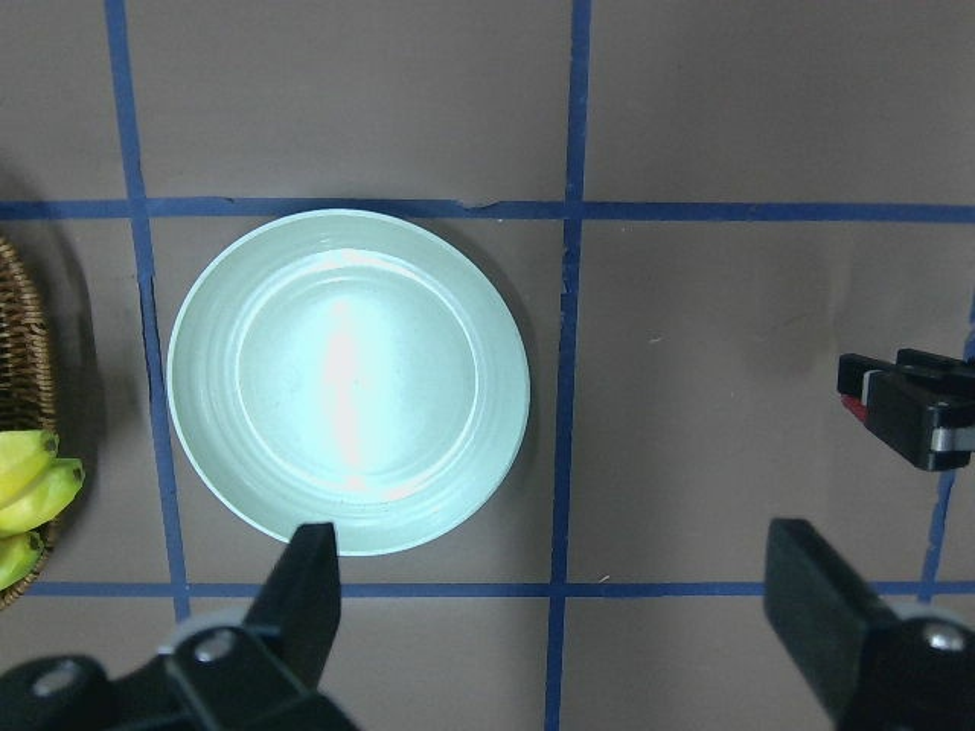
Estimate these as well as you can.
[INFO] the plate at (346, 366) offset from gripper (L/R): left 0.105m
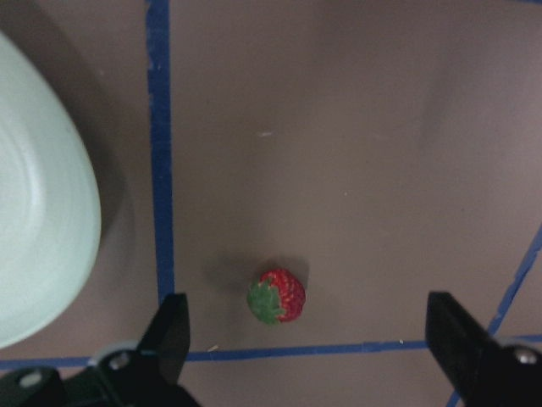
[INFO] the plate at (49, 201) offset from gripper (L/R): left 0.122m
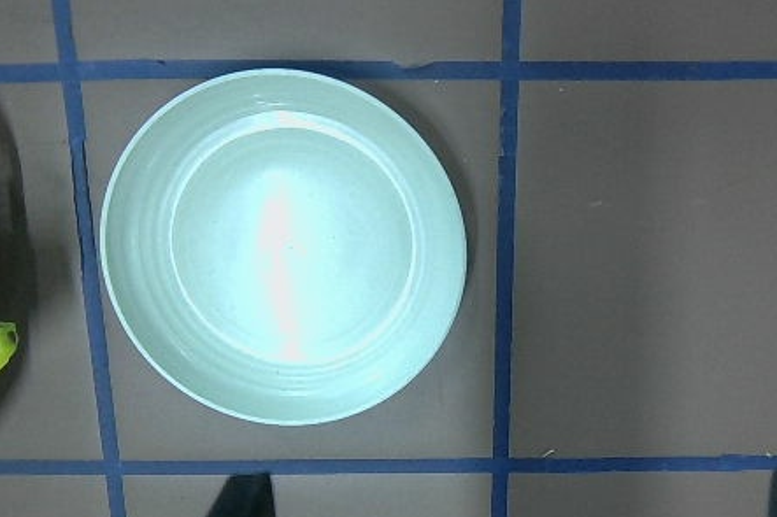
[INFO] the plate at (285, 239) offset from gripper (L/R): left 0.118m
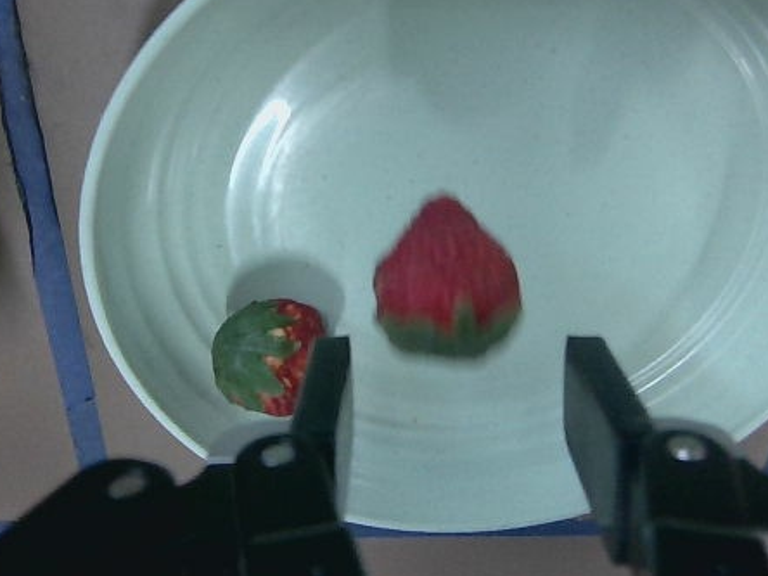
[INFO] the plate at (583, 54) offset from gripper (L/R): right 0.030m
